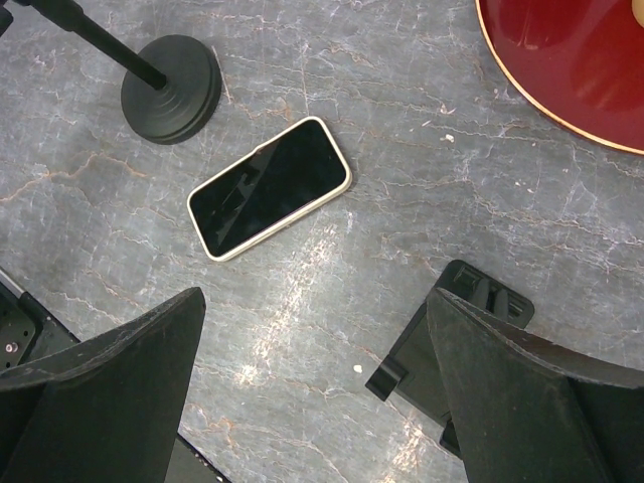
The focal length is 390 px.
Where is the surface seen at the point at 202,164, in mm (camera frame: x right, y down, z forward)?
(-115, -76, 386)

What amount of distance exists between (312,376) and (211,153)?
0.230 metres

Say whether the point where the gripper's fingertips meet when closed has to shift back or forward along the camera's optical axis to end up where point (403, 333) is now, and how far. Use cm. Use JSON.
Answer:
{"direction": "forward", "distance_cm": 16.4}

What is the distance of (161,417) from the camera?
0.109 metres

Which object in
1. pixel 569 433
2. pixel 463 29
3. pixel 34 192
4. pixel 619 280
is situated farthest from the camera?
pixel 34 192

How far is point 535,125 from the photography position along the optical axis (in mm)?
303

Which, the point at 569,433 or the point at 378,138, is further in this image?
the point at 378,138

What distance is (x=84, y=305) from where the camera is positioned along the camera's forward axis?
0.410 meters

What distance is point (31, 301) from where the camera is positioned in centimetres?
43.1

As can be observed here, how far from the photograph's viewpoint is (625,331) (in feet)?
0.894

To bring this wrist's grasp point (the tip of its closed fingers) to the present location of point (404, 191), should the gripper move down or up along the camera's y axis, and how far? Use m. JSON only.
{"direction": "up", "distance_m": 0.063}

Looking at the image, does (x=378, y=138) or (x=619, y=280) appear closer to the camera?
(x=619, y=280)

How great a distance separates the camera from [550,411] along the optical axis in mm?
70

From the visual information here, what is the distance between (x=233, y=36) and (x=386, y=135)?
19.2 centimetres

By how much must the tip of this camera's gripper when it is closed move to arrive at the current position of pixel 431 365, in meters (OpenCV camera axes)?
(0.087, 0.073, 0.150)

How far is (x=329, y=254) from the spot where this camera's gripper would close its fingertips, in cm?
19.2

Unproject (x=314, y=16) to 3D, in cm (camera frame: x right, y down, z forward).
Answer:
(-0.5, -21.3, 36.8)

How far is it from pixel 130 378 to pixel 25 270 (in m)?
0.452

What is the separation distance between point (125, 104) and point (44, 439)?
0.417 meters

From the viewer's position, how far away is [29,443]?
60 mm

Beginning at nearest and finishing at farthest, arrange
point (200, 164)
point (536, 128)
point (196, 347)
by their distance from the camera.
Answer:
point (196, 347)
point (536, 128)
point (200, 164)

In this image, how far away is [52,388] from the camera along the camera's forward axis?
0.065 m

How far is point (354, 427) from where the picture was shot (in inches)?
12.55

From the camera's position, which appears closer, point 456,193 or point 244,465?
point 456,193

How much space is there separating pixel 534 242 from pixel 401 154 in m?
0.124

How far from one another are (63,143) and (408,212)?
1.289 feet

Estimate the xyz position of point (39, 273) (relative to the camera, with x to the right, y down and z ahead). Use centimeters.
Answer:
(-31.2, 3.4, 43.3)
